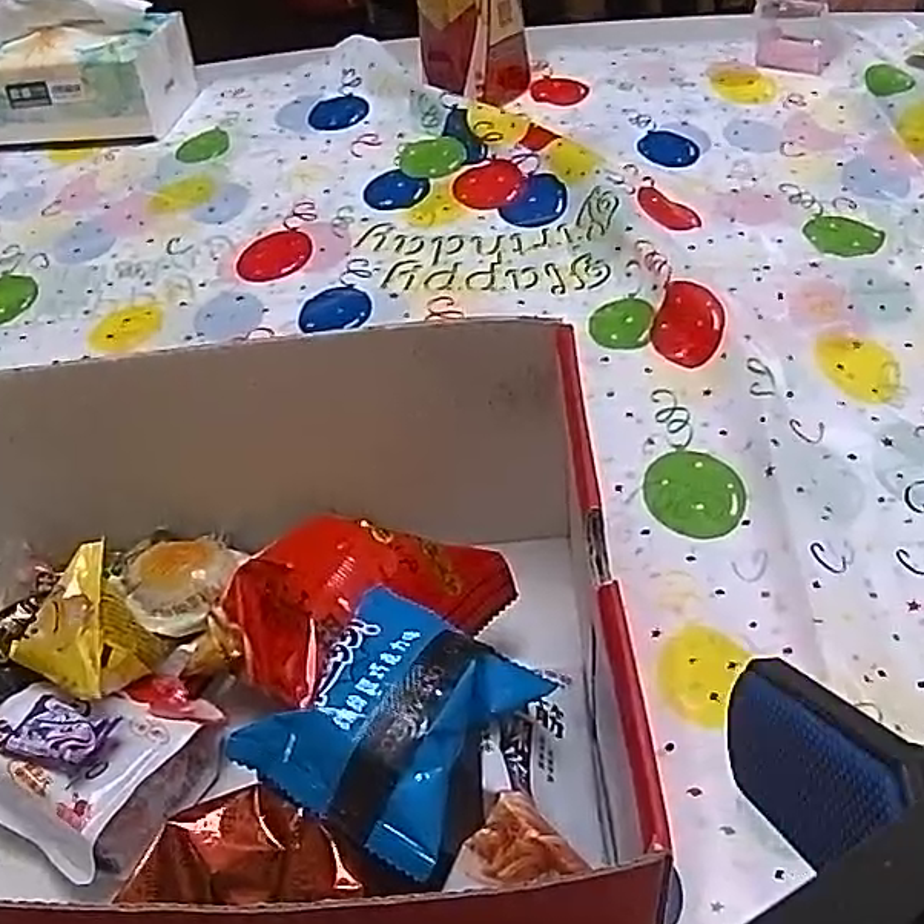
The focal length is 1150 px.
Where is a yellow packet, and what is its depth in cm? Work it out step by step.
Pixel: (80, 645)
Edge pixels: (48, 594), (157, 667)
Apparent span = √((157 − 48)² + (667 − 594)²) = 131 px
Actual span ≈ 4.6 cm
Distance = focal length × actual span ÷ apparent span = 1150 × 4.6 ÷ 131 = 40.4 cm
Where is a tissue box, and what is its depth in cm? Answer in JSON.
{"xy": [63, 83], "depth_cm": 76.6}
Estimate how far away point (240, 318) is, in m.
0.61
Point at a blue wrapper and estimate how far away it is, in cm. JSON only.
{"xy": [378, 755], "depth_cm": 29.9}
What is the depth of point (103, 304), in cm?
63.6
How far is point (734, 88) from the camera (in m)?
0.73
